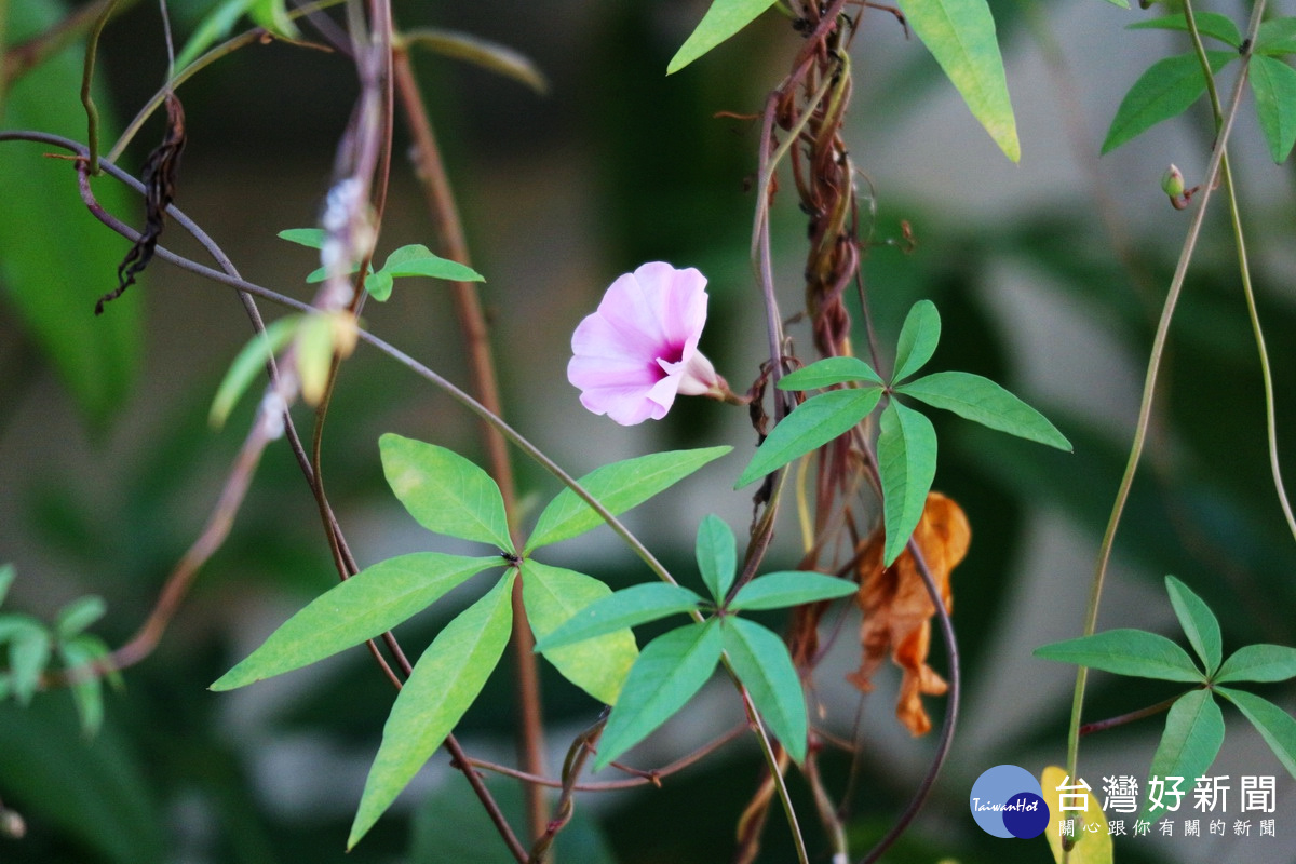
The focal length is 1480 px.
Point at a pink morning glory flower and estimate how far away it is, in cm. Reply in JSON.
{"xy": [644, 346], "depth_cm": 26.3}
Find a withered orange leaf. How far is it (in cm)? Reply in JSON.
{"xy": [907, 606], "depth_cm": 28.2}
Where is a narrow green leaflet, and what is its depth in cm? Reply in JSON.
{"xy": [356, 611], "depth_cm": 23.3}
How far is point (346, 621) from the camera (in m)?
0.233
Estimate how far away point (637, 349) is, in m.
0.264
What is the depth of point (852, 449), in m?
0.283
